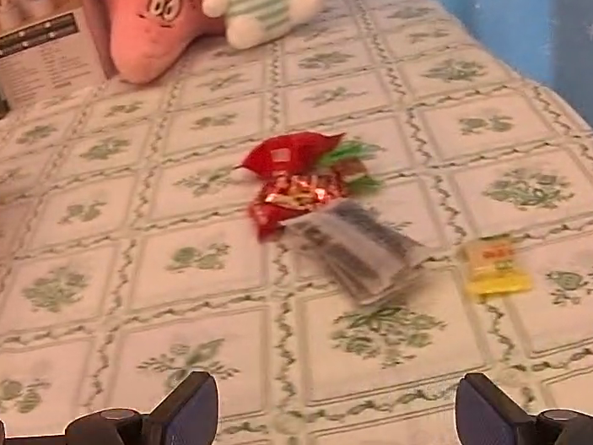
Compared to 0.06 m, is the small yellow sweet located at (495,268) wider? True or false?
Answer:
false
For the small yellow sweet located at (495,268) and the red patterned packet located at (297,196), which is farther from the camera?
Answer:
the red patterned packet
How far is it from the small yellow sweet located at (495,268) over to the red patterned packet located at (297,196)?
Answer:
13.1 cm
